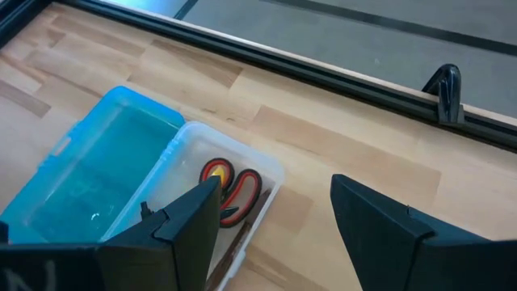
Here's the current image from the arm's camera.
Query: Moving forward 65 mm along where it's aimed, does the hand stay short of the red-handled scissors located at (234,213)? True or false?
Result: True.
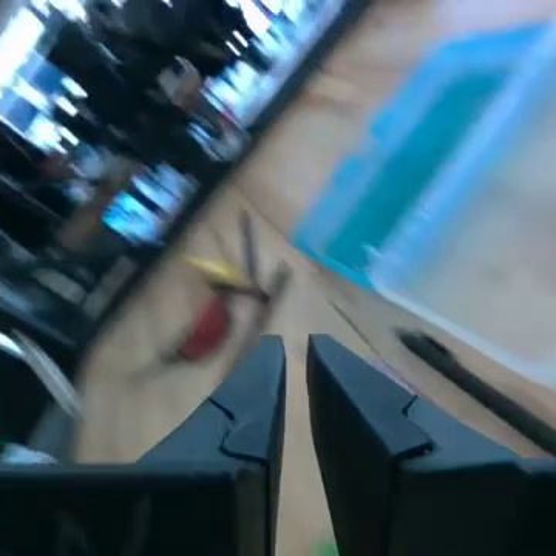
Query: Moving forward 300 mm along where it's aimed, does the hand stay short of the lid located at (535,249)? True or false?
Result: False.
